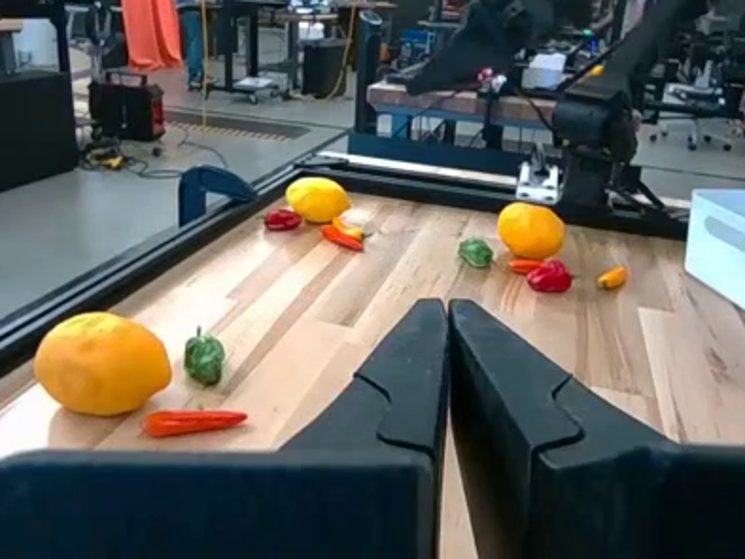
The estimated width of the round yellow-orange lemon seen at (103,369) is 65 mm.
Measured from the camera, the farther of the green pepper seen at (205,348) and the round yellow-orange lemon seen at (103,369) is the green pepper.
